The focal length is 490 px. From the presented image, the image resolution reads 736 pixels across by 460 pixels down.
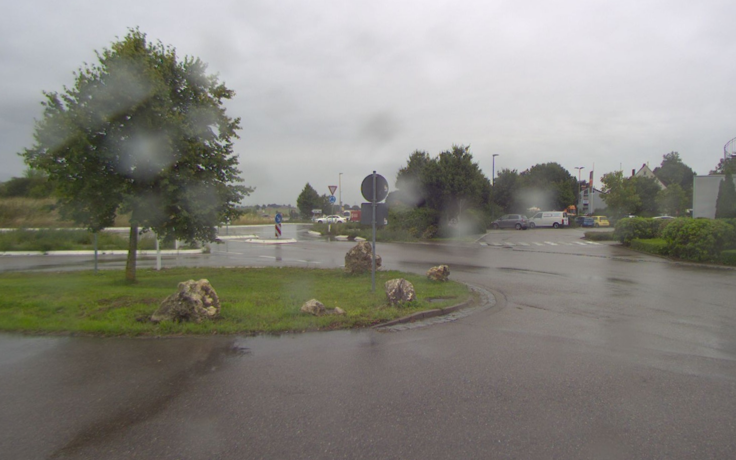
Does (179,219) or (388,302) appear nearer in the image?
(388,302)

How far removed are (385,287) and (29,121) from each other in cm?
933

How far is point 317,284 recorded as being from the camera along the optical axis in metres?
11.7

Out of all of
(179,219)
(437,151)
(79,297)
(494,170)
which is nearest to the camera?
(79,297)

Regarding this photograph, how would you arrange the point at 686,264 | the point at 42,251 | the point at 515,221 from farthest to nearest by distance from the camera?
the point at 515,221 → the point at 42,251 → the point at 686,264

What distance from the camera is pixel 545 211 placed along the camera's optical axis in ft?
191

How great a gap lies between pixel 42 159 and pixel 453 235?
2569cm

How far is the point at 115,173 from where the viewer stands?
1164cm

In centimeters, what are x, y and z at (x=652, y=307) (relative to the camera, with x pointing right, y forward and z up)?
(495, 836, -130)

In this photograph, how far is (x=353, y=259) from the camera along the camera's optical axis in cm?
1417

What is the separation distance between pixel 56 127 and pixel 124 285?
4155 mm

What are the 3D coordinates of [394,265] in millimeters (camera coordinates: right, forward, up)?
(787, 14358, -1004)

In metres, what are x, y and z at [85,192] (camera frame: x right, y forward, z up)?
(-6.71, 12.01, 0.85)

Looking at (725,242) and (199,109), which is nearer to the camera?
(199,109)

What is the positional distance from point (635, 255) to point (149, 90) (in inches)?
740

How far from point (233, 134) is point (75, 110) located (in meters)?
3.36

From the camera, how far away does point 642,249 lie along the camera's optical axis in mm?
22258

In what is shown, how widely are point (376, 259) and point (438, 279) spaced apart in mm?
3410

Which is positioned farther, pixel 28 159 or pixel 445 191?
pixel 445 191

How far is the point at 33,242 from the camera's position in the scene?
77.3ft

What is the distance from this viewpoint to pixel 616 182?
103ft

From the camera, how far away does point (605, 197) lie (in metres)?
30.5

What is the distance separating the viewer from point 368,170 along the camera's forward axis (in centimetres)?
1041
